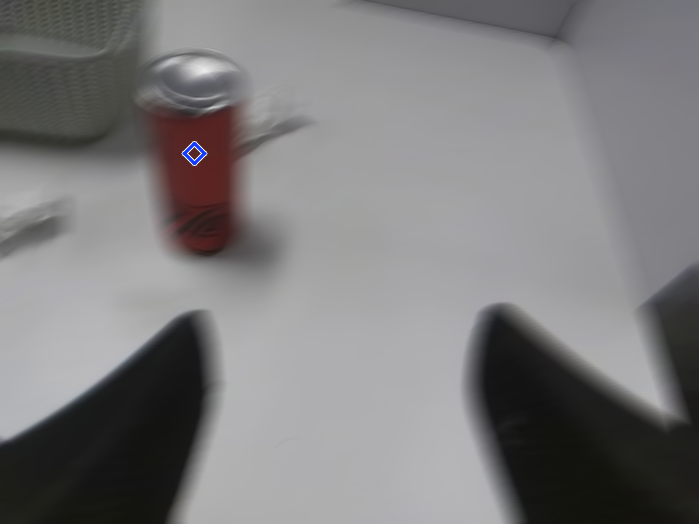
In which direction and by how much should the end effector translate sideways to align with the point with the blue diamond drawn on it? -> 84mm to the left
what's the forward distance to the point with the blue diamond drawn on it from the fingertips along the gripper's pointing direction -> approx. 209mm
